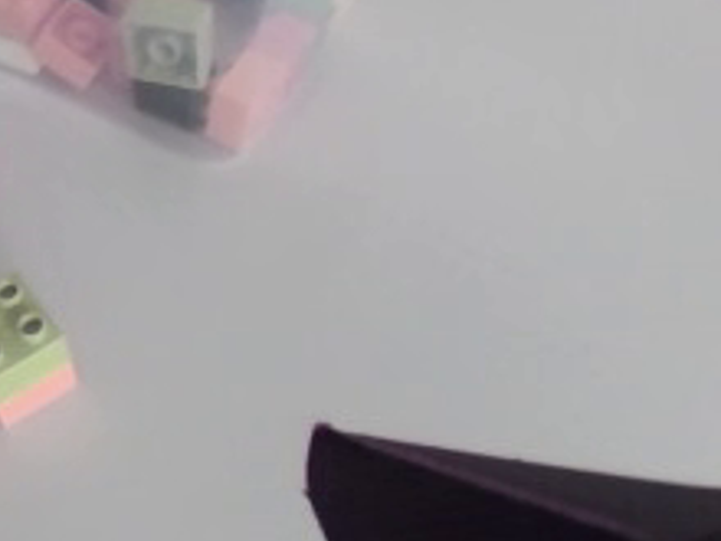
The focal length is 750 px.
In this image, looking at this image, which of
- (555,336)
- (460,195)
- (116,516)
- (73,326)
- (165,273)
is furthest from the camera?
(460,195)

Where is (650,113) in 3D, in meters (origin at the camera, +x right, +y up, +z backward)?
(0.171, 0.084, -0.399)

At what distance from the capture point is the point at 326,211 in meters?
0.315

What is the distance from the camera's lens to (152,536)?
0.229m

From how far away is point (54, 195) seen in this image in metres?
0.294

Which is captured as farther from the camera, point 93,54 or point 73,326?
point 93,54

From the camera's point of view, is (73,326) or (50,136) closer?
(73,326)

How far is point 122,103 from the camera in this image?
1.005 feet

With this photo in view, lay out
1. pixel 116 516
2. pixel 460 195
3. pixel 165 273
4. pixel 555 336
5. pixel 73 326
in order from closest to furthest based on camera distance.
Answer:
pixel 116 516 < pixel 73 326 < pixel 165 273 < pixel 555 336 < pixel 460 195

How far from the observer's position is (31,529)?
8.66 inches

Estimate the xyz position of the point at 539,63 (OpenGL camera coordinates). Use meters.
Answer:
(0.106, 0.110, -0.400)

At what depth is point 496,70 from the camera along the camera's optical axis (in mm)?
390

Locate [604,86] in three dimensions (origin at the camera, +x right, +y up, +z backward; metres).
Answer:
(0.145, 0.099, -0.403)

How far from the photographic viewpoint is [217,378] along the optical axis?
0.265 meters

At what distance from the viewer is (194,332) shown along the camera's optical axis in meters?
0.273

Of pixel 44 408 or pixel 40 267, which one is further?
pixel 40 267

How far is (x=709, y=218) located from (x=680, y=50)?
13.8 cm

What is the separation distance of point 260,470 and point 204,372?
42 mm

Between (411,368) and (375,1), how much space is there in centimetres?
22.1

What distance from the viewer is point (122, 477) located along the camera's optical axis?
23.8 centimetres

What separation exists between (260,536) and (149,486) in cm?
4.2

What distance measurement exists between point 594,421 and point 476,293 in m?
0.072

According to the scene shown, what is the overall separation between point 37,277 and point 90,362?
44mm
